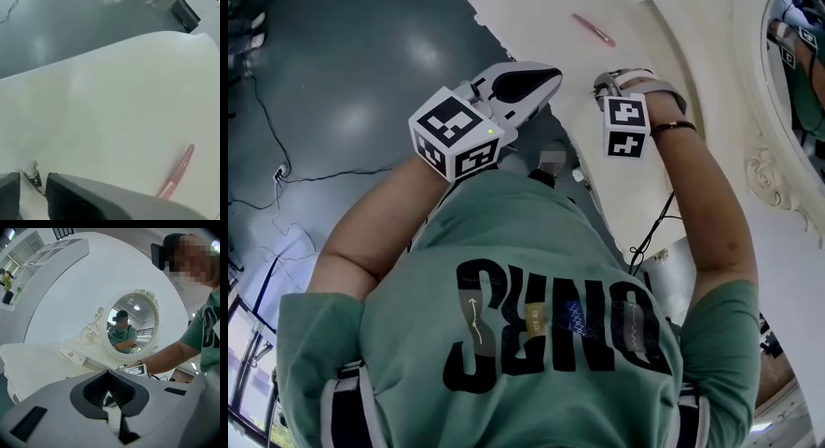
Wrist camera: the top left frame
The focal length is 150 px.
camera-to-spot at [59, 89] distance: 125 mm.
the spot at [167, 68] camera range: 201 mm.
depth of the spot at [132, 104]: 157 mm.
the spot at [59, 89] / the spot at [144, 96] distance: 90 mm.
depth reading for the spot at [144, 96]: 168 mm.
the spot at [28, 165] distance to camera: 98 mm.
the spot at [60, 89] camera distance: 125 mm.
